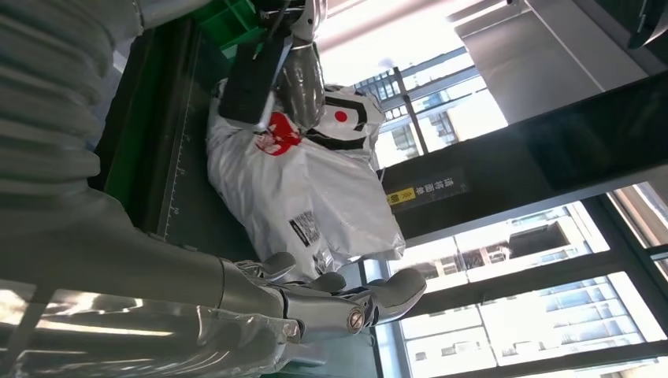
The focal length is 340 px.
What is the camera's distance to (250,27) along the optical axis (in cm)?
50.3

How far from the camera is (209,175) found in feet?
1.195

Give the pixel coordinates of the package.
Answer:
[292,190]

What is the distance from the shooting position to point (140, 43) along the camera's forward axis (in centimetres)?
40.9
